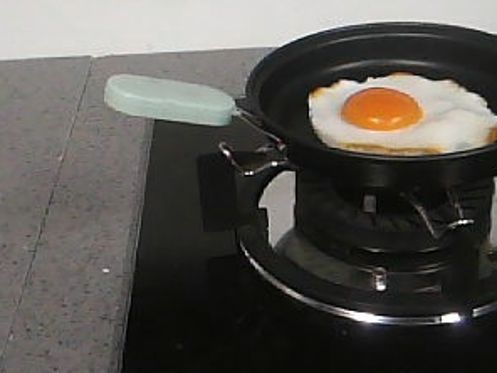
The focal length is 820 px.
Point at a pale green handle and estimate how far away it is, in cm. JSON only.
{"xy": [133, 94], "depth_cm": 38.5}
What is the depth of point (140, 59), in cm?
70.6
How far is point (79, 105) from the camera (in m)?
0.638
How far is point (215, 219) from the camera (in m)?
0.456
